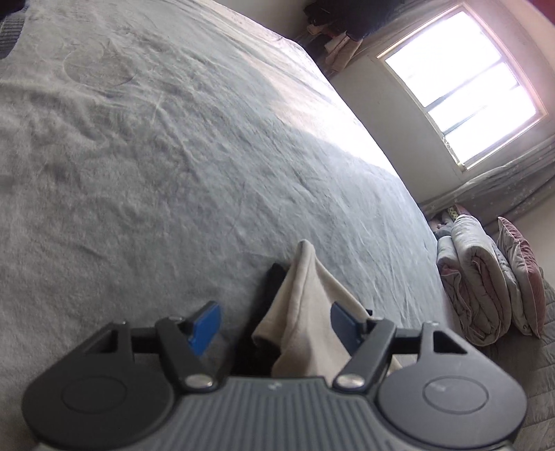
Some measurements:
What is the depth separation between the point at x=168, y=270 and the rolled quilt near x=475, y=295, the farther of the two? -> By about 0.691 m.
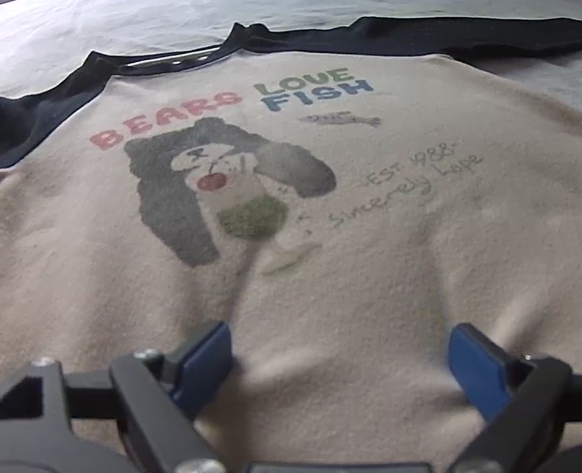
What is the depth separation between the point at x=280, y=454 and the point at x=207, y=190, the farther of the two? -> By about 0.110 m.
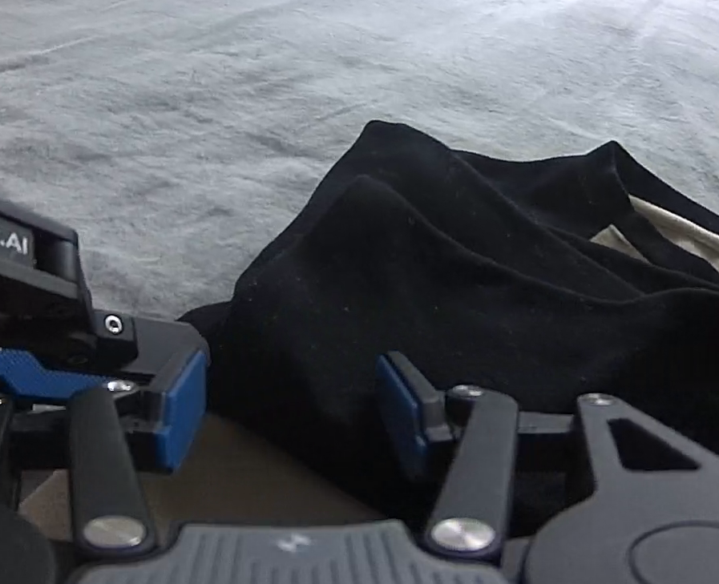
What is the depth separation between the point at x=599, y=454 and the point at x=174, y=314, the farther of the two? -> By about 0.134 m.
